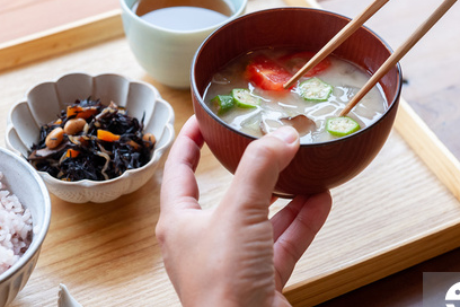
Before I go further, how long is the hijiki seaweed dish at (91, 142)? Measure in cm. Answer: 7.6 centimetres
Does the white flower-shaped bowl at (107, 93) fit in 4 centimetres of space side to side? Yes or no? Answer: no
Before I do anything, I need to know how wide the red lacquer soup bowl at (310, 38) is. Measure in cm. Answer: 10.6 centimetres
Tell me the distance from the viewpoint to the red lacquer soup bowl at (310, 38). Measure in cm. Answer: 63.7 centimetres
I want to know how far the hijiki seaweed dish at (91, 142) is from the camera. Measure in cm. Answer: 69.3 centimetres
